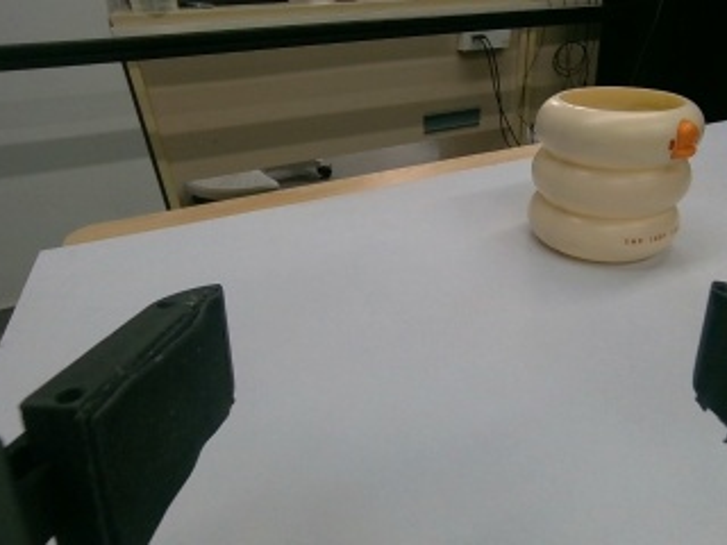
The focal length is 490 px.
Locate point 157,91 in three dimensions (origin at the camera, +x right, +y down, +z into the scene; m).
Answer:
(-0.513, -0.455, 1.290)

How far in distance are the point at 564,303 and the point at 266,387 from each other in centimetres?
17.5

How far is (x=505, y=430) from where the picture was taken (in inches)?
8.19

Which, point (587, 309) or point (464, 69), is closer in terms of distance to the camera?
point (587, 309)

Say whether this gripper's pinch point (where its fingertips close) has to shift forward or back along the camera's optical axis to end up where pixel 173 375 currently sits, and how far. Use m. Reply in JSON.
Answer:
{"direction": "back", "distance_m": 0.038}

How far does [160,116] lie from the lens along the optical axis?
1322 mm

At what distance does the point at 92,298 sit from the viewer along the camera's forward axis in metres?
0.33

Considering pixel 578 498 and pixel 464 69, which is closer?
pixel 578 498

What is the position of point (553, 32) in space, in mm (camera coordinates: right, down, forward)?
(628, -793, 1570)

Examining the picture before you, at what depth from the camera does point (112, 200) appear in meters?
1.34

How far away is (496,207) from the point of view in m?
0.41

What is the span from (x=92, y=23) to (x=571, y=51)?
140.8 centimetres

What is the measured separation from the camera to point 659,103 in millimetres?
310

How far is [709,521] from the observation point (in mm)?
163

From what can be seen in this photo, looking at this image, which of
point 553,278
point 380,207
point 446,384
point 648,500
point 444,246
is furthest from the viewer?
point 380,207

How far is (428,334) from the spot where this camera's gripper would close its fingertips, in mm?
162

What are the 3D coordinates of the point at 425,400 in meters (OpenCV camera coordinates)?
(0.030, 0.060, 0.228)

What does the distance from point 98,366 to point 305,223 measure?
0.35 m

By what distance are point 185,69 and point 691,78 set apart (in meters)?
1.26

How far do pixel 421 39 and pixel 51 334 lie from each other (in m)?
1.40

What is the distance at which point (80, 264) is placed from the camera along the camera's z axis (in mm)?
377

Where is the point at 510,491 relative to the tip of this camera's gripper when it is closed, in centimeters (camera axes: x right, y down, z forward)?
(3.6, 7.6, 7.1)

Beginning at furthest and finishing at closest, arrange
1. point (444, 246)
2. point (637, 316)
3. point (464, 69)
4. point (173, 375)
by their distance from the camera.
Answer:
point (464, 69) > point (444, 246) > point (637, 316) > point (173, 375)

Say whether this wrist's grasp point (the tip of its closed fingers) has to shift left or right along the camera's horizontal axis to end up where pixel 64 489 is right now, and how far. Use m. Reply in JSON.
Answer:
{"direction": "left", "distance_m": 0.055}

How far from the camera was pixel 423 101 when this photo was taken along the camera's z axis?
154.4 centimetres

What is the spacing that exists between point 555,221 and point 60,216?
1339 mm

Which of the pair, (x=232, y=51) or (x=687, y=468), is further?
(x=232, y=51)
